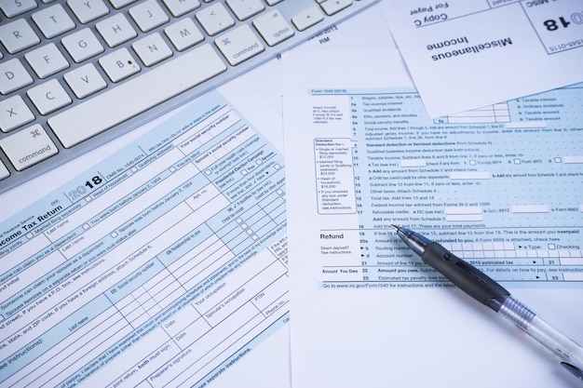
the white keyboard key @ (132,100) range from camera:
40 cm
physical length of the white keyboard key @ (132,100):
9 cm
